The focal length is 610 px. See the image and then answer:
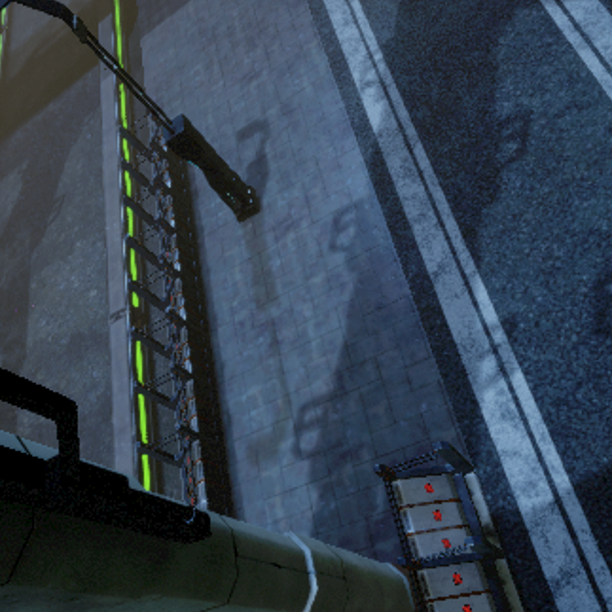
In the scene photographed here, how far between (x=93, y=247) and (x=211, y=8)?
7381mm

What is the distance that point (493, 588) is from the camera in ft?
24.2

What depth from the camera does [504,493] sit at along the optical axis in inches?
317

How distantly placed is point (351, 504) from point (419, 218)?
200 inches

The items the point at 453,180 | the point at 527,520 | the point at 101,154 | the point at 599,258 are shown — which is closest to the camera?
the point at 527,520

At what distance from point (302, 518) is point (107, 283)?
8.62 metres

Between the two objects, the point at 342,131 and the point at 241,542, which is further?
the point at 342,131

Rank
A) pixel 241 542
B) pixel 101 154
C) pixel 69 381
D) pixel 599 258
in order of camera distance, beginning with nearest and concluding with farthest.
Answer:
pixel 241 542 → pixel 599 258 → pixel 69 381 → pixel 101 154

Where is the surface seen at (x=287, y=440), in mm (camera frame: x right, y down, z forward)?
(-343, 2319, 10051)

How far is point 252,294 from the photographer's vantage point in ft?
39.4

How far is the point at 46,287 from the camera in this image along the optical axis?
17.8 metres

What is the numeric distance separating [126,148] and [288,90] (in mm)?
6449

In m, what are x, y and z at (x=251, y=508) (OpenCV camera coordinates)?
(-0.94, 3.42, 9.75)

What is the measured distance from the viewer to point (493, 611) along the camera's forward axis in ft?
23.4

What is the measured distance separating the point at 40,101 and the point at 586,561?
936 inches

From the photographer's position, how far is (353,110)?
13.1 m

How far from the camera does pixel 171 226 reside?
41.9 ft

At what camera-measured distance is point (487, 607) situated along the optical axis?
7155 millimetres

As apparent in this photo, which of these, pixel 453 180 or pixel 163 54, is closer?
pixel 453 180

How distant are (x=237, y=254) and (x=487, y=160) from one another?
508cm

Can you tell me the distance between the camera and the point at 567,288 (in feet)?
29.7

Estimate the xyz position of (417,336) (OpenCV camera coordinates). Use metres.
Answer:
(1.76, 0.55, 9.83)

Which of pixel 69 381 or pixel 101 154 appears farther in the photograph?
pixel 101 154
